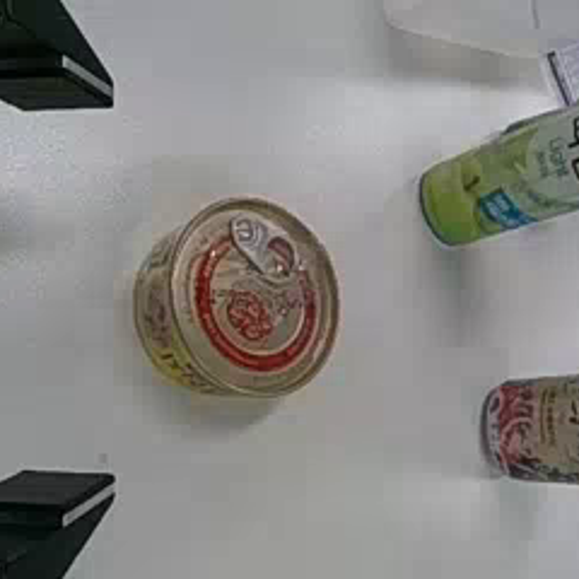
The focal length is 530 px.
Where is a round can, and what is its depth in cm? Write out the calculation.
Location: (235, 285)
Edge pixels: (136, 297), (336, 297)
Size in the image = 336 - 136 = 200 px
Actual size ≈ 8.0 cm
Distance = focal length * actual size / size in the image = 530 * 8.0 / 200 = 21.2 cm
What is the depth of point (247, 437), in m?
0.216
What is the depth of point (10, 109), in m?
0.176
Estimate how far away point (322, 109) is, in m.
0.288
